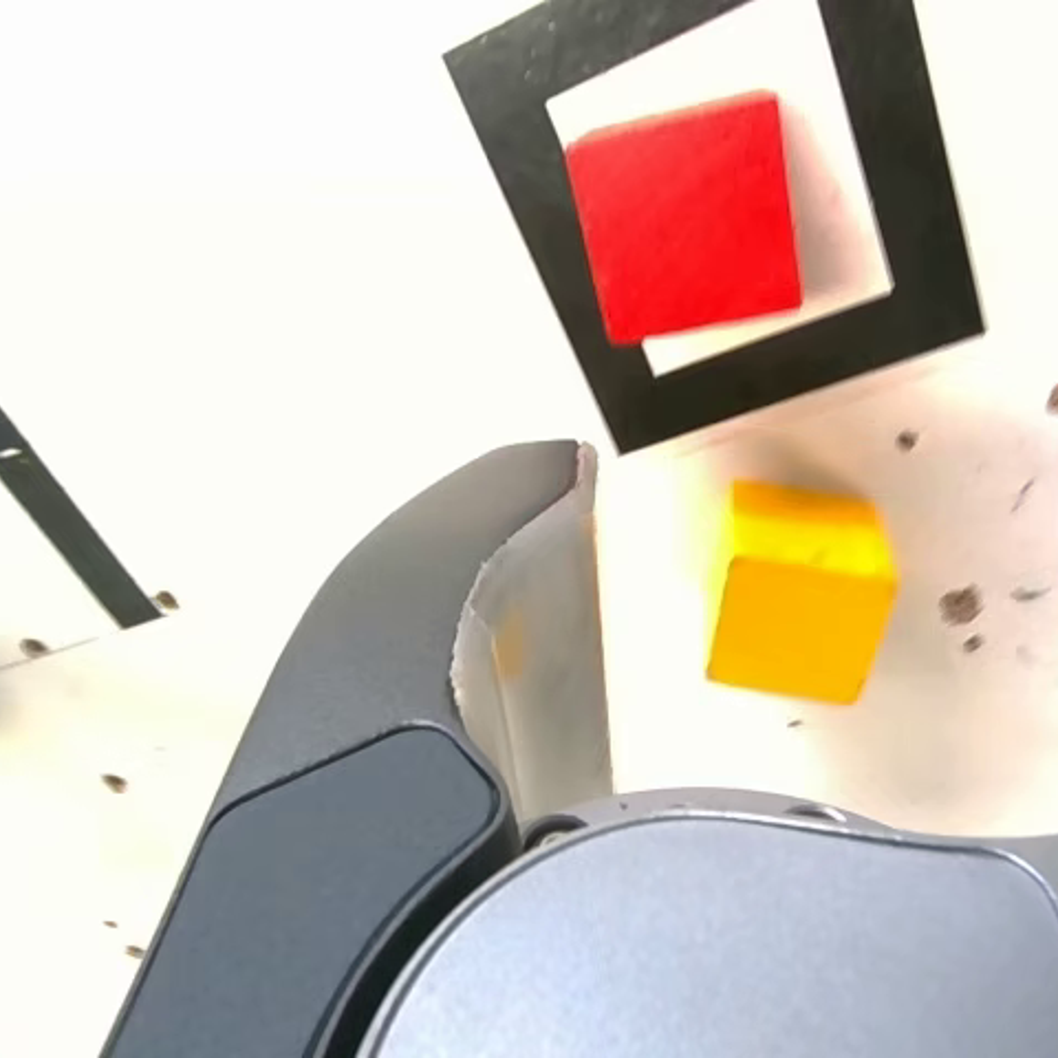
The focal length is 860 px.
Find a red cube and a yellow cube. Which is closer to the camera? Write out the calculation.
Red cube: at (686, 217), depth ≈ 16.6 cm
Yellow cube: at (796, 589), depth ≈ 20.3 cm
Comparison: 16.6 < 20.3
Closer: red cube
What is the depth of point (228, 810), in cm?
7.0
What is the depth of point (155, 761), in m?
0.330
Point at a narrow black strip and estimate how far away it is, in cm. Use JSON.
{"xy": [20, 472], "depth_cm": 27.0}
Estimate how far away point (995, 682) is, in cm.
25.7
